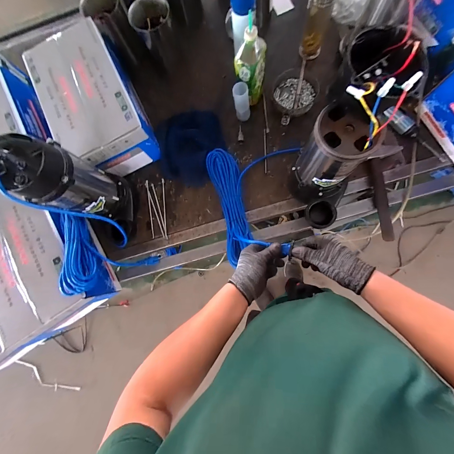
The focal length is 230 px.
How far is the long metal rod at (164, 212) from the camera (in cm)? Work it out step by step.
Edge pixels: (162, 178), (165, 238)
True size ≈ 19.6 cm
Apparent size = √((165 - 162)² + (238 - 178)²) = 60 px
Distance = focal length · true size / apparent size = 230 · 19.6 / 60 = 75.1 cm
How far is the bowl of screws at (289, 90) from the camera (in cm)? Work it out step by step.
Edge pixels: (295, 68), (295, 117)
True size ≈ 15.5 cm
Apparent size = 117 - 68 = 49 px
Distance = focal length · true size / apparent size = 230 · 15.5 / 49 = 72.8 cm
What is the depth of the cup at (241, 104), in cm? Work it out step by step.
Edge pixels: (239, 81), (243, 122)
True size ≈ 12.4 cm
Apparent size = √((243 - 239)² + (122 - 81)²) = 41 px
Distance = focal length · true size / apparent size = 230 · 12.4 / 41 = 69.6 cm
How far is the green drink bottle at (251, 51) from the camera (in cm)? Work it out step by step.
Edge pixels: (250, 10), (253, 105)
True size ≈ 27.3 cm
Apparent size = √((253 - 250)² + (105 - 10)²) = 95 px
Distance = focal length · true size / apparent size = 230 · 27.3 / 95 = 66.1 cm
